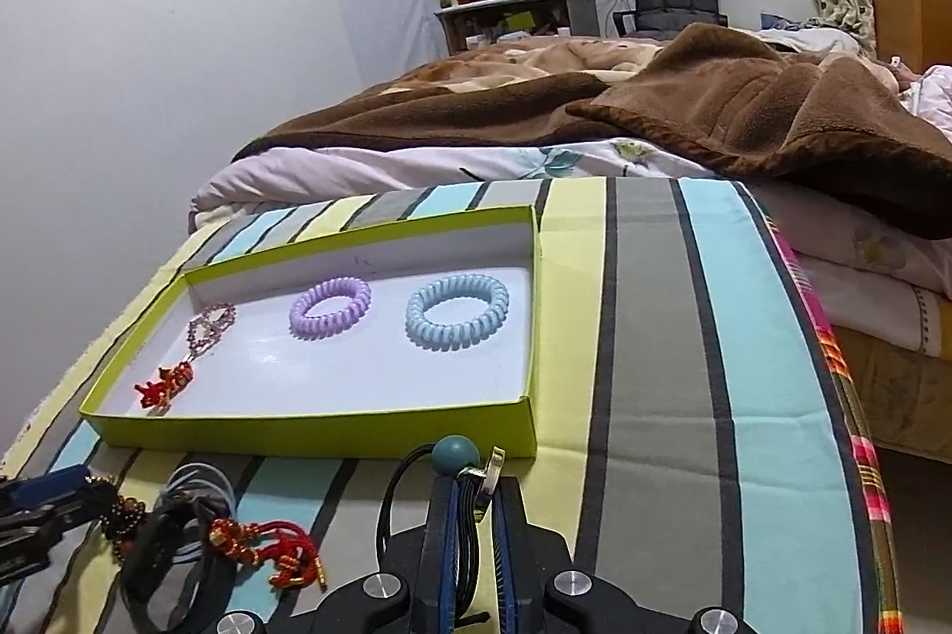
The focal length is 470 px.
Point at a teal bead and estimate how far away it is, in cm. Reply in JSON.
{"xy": [454, 454], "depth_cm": 12.8}
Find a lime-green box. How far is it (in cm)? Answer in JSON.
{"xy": [352, 394], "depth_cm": 22.7}
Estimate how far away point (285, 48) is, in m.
1.314
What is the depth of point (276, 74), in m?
1.325
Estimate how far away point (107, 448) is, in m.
0.242
